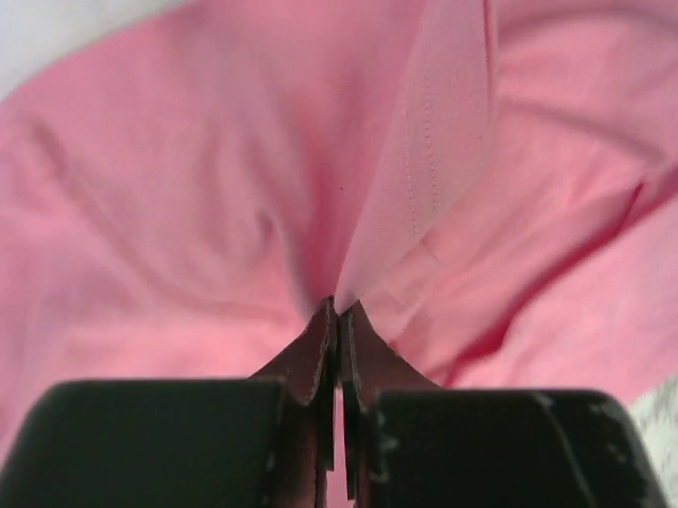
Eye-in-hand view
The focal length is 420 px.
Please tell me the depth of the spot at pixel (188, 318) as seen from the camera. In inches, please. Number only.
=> 6.9
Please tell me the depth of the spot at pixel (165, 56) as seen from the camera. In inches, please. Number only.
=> 5.5
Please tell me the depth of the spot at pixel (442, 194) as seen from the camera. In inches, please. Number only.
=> 6.5
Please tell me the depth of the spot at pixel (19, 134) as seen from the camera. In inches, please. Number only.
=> 5.7
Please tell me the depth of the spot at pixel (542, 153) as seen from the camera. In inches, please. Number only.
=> 6.4
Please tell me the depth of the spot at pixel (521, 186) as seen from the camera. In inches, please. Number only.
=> 6.6
